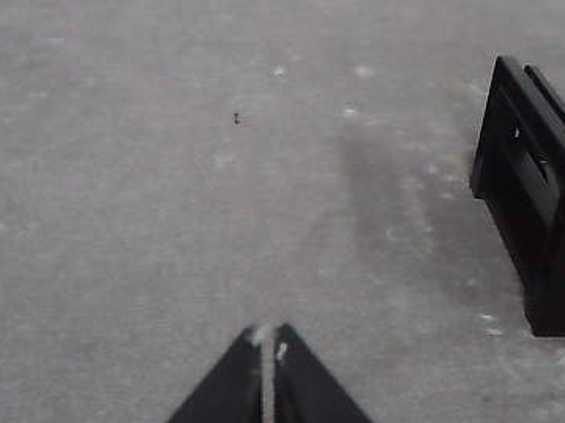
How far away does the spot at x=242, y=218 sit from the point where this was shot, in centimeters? Approx. 37.0 cm.
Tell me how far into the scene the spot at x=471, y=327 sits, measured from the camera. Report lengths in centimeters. Approx. 30.9 cm.
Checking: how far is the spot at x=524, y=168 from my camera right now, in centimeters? Approx. 33.2 cm.
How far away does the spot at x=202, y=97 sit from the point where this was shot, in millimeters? Approx. 492 mm.
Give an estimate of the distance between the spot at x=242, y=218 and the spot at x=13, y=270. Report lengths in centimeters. Approx. 11.3 cm.
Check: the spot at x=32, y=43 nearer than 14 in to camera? No.
